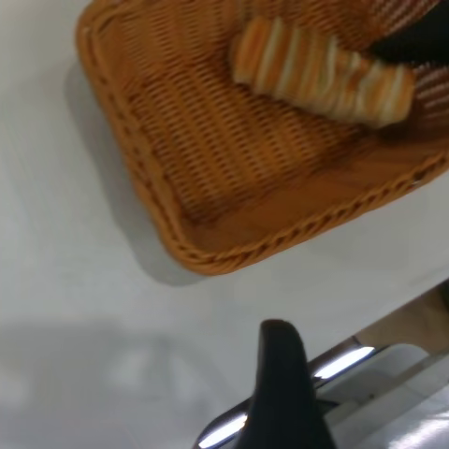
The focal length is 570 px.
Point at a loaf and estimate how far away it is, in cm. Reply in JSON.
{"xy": [292, 65], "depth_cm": 44.0}
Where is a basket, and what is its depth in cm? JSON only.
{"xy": [242, 175], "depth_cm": 46.1}
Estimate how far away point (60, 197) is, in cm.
44.2
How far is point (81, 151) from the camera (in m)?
0.451
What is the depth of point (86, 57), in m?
0.368
